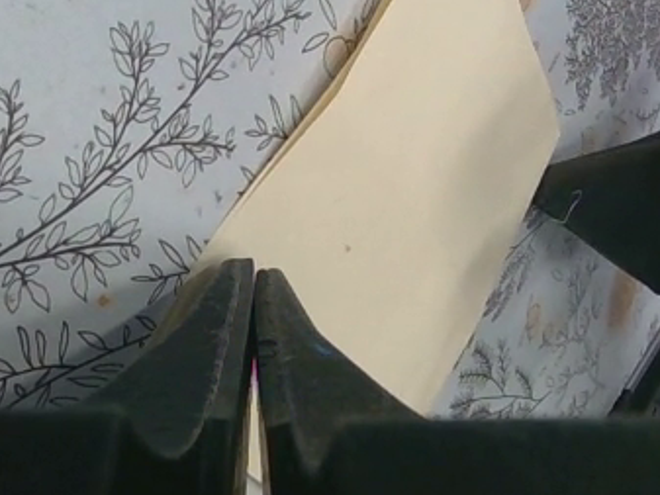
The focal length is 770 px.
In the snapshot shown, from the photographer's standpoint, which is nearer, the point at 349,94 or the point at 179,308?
the point at 179,308

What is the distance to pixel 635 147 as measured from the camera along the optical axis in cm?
26.3

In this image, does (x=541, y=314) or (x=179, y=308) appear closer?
(x=179, y=308)

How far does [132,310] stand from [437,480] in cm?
10.7

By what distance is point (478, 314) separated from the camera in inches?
9.43

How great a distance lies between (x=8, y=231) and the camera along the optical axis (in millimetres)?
110

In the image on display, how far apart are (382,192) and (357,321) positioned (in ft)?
0.104

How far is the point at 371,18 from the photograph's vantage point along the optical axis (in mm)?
169

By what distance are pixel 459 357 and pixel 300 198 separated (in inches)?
3.84

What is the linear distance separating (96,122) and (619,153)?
19.6 centimetres

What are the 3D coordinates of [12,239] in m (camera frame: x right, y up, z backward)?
(-0.047, 0.001, -0.110)

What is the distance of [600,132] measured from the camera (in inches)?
11.95

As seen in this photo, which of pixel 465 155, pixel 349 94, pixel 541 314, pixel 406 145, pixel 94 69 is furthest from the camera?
pixel 541 314

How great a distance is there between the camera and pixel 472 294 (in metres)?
0.234

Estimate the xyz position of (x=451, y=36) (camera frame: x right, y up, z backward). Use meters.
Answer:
(0.031, 0.054, -0.195)

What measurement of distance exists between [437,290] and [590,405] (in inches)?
7.52

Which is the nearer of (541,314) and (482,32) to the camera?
(482,32)

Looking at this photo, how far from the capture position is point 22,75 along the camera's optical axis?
10.6 centimetres

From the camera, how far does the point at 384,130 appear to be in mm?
179

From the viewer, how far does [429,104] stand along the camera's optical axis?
0.630 feet

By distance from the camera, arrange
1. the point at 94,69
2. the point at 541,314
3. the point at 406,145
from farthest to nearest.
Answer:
the point at 541,314 → the point at 406,145 → the point at 94,69

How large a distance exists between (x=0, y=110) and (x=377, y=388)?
2.53 inches

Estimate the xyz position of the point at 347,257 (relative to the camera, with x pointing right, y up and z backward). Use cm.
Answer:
(0.4, -0.2, -17.8)
